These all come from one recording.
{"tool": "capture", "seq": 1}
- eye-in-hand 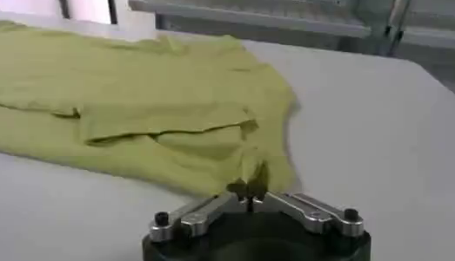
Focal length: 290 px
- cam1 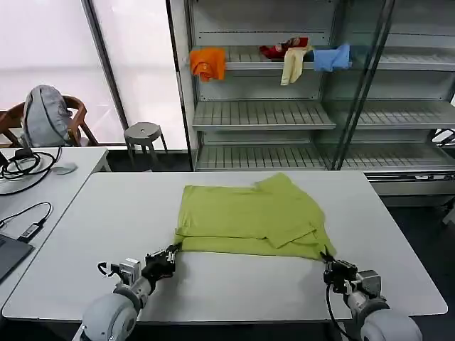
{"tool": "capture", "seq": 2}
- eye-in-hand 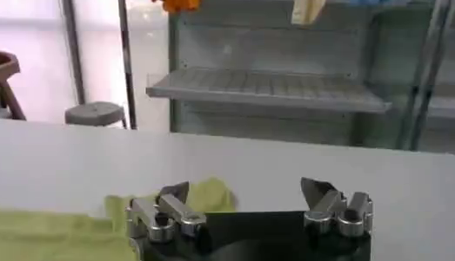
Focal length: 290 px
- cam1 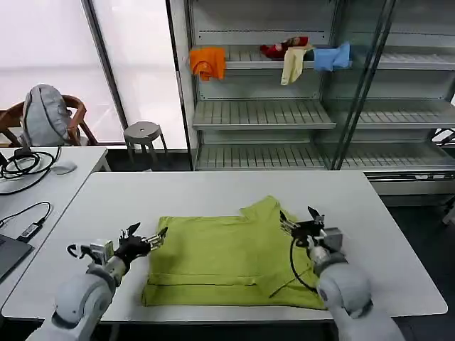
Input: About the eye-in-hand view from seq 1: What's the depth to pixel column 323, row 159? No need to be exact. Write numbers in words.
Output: twenty-seven centimetres
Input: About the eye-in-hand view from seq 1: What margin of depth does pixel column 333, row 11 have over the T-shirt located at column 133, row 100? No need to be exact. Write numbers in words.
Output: eighty-four centimetres
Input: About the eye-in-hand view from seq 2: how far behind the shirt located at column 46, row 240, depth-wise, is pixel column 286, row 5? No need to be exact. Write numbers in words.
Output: ninety-four centimetres
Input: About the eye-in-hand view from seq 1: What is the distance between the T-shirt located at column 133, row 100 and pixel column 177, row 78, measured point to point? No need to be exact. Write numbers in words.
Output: eight centimetres
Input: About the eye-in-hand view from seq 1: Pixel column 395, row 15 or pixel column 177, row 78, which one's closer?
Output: pixel column 177, row 78
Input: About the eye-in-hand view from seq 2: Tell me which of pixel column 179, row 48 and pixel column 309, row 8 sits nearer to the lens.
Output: pixel column 309, row 8
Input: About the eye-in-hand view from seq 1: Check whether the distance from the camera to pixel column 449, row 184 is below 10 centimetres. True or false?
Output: false
